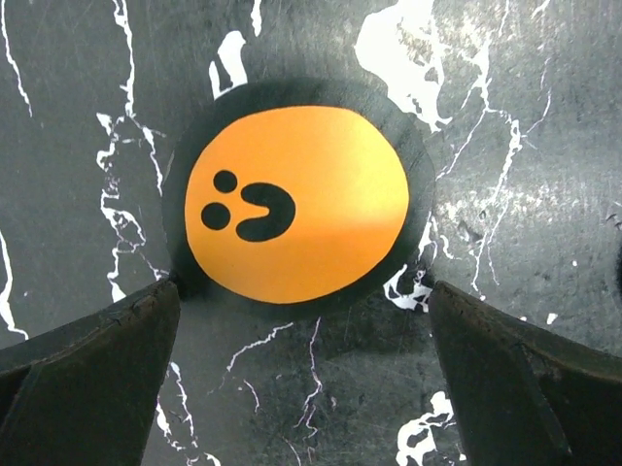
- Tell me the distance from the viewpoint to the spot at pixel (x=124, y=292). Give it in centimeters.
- Maybe 15.0 centimeters.
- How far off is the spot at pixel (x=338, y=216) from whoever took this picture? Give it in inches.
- 5.6 inches, roughly.
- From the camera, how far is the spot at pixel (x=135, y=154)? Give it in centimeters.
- About 13.5 centimeters.
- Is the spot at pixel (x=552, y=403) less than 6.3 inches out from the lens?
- Yes
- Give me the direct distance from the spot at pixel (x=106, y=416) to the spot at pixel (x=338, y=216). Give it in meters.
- I'd say 0.087 meters.
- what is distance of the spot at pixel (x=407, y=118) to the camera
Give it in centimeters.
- Roughly 13.2 centimeters from the viewpoint.
